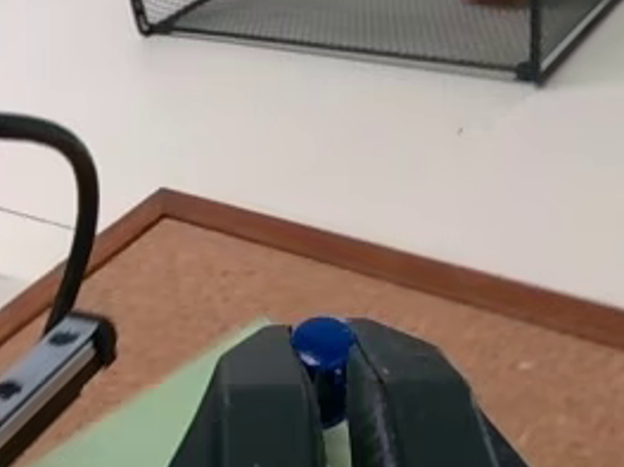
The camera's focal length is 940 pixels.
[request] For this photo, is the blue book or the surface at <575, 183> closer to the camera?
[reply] No blue book in this image.
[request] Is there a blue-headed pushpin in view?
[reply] Yes.
